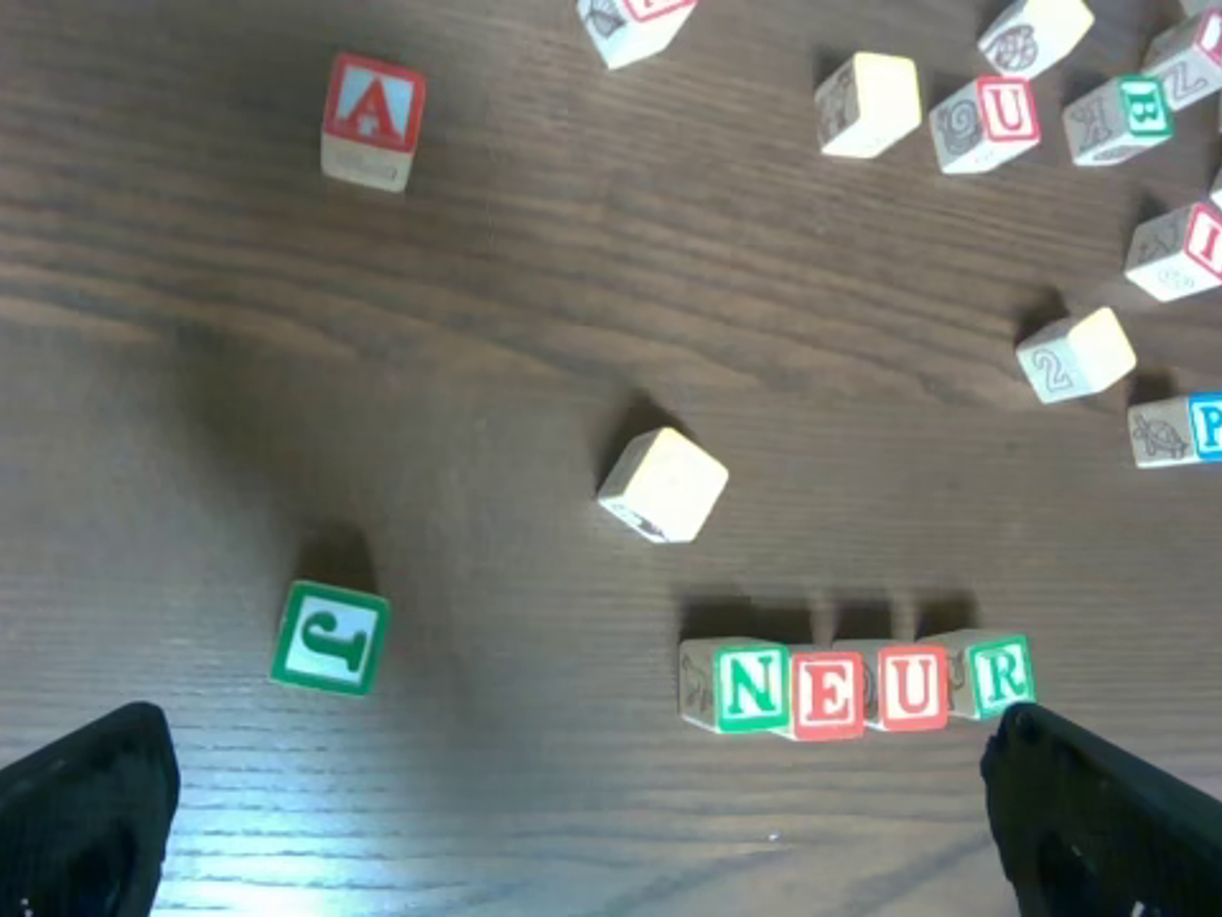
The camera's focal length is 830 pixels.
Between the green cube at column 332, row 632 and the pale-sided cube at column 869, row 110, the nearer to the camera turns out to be the green cube.
